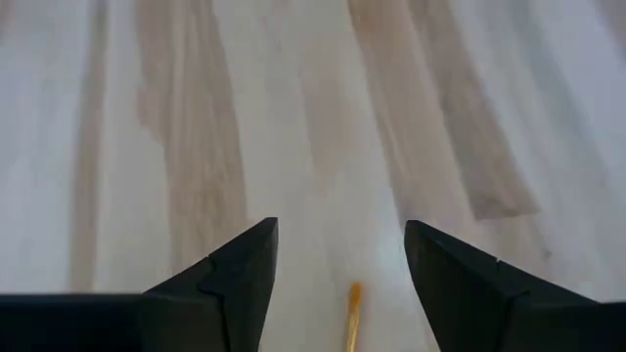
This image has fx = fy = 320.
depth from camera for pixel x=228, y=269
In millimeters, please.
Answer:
about 69 mm
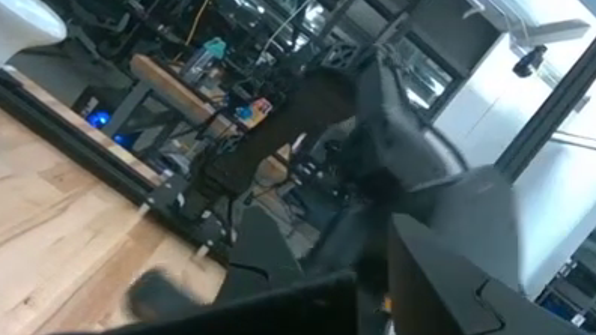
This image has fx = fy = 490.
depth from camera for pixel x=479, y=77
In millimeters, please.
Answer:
about 4099 mm
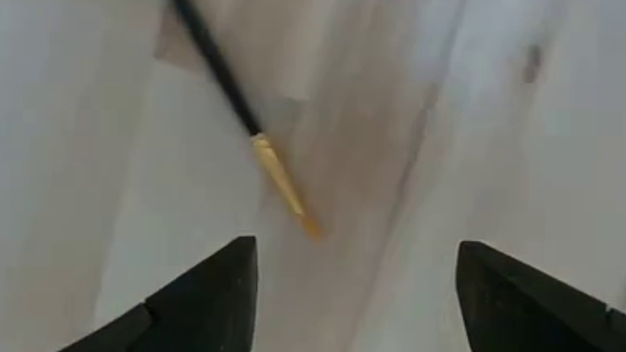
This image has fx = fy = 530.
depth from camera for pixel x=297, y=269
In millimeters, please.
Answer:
about 160 mm
